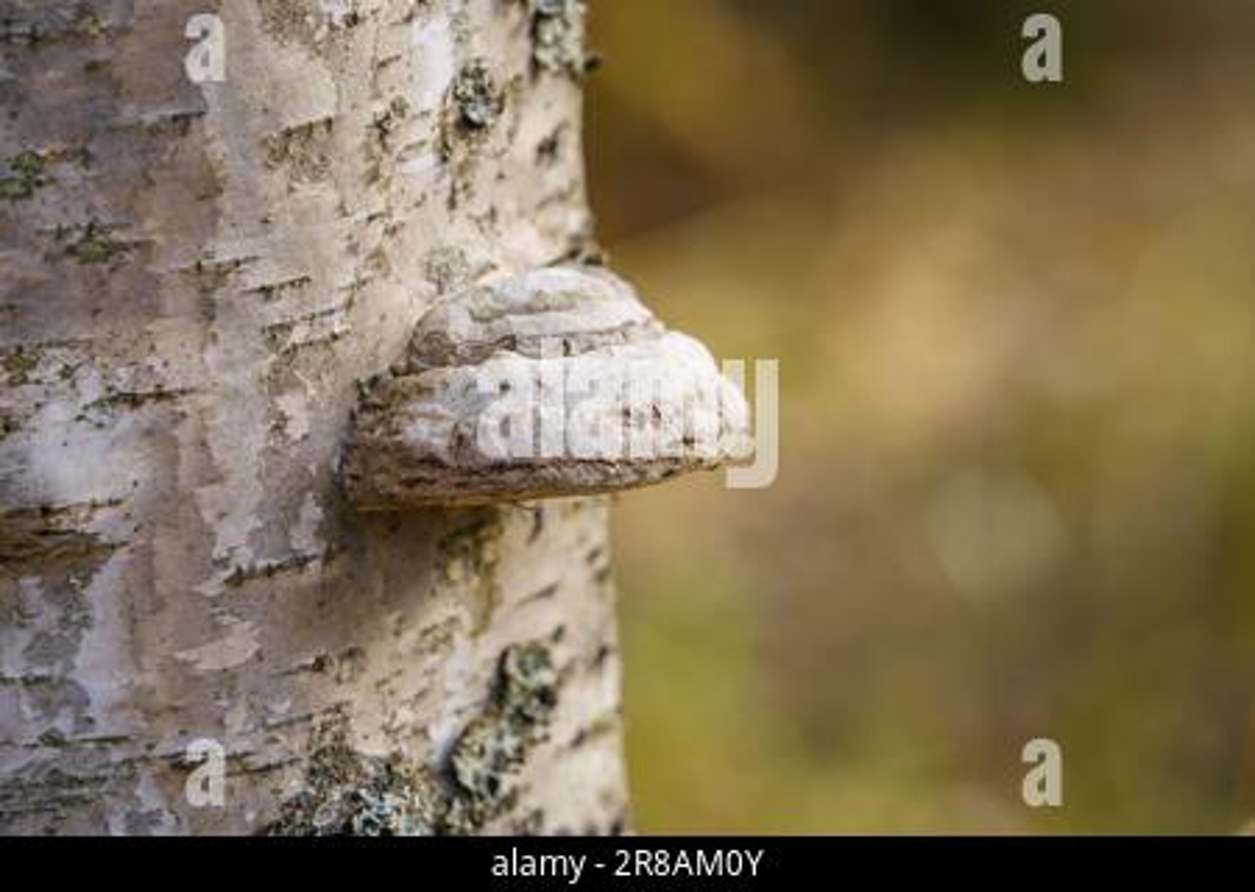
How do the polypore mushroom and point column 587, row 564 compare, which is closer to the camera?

The polypore mushroom.

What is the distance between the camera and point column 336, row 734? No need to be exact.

88 centimeters.

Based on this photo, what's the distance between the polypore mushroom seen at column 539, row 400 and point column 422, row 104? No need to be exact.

11 centimeters.

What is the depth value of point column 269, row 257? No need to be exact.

83 centimeters.

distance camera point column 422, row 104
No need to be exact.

87 centimeters.

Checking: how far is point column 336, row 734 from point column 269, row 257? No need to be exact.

16 centimeters.

